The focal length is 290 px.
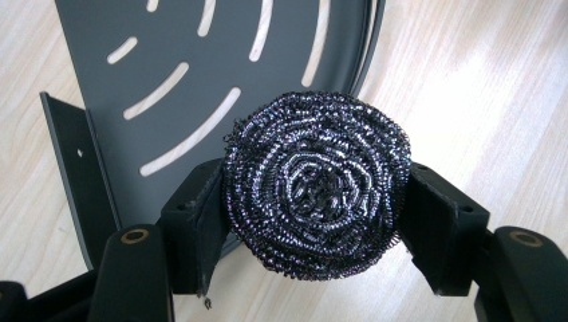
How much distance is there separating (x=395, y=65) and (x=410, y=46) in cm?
1.7

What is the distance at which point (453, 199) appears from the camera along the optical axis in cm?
7.0

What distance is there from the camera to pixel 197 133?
0.198 meters

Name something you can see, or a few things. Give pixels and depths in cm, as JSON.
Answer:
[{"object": "dark grey quarter-round tray", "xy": [202, 61], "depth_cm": 20.3}]

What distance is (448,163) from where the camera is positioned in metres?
0.197

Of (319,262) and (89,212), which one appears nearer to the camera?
(319,262)

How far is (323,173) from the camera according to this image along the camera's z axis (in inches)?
2.83

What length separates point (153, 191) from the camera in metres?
0.195

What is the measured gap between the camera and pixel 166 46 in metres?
0.204

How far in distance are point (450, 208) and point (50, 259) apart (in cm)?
23.9

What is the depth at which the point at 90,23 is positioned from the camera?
20.5 cm

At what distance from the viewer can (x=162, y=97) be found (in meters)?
0.201

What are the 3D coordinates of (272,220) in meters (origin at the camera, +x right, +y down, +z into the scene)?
(-0.003, 0.015, 0.073)

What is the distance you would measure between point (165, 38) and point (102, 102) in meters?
0.063

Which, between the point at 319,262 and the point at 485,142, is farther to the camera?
the point at 485,142

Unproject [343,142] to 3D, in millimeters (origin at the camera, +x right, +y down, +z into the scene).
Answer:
(15, -5, 73)

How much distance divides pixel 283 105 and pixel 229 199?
1.12 inches

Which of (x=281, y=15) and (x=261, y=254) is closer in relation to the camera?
(x=261, y=254)
